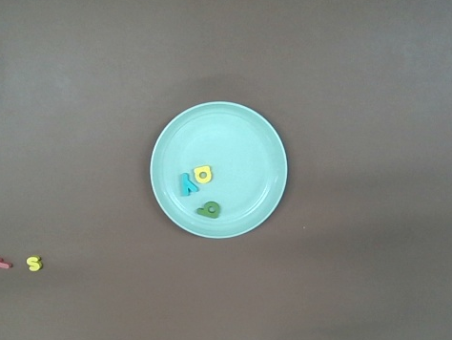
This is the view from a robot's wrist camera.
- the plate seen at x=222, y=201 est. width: 19.8 cm
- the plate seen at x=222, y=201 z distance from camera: 56.8 cm
